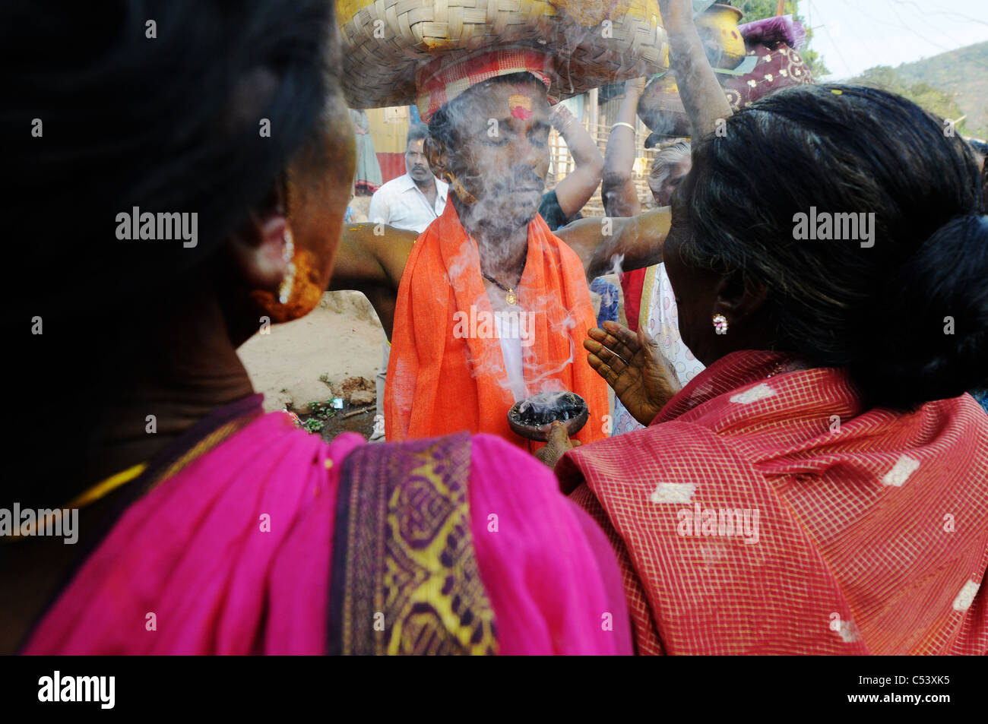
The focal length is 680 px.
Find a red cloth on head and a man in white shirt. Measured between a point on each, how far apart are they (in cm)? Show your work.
Red cloth on head: pixel (474, 73), depth ≈ 82.9 cm
Man in white shirt: pixel (406, 213), depth ≈ 212.3 cm
Offset in the image plane ≈ 27.4 cm
Depth offset = 212.3 - 82.9 = 129.4 cm
Total distance = √(offset in the image plane² + depth offset²) = √(27.4² + 129.4²) = 132.3 cm
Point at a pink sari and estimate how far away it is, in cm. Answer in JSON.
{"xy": [286, 566], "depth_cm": 35.0}
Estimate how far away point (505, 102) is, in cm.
87.0
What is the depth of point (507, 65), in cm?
83.2
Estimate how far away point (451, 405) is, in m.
0.948
